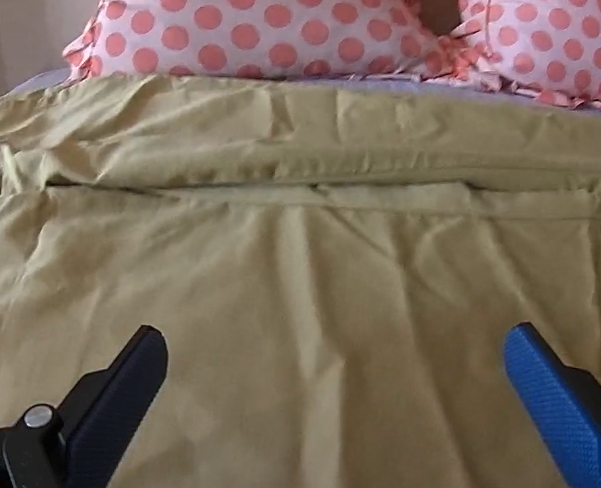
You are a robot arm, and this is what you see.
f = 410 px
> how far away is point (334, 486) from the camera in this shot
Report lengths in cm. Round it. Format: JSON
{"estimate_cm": 11}
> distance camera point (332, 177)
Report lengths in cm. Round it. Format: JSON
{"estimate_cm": 23}
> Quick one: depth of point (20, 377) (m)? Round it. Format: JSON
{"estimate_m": 0.13}
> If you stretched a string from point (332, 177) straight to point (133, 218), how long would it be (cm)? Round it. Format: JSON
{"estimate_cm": 12}
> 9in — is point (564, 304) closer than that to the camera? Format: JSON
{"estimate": true}
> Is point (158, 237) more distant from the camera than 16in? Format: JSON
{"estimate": false}
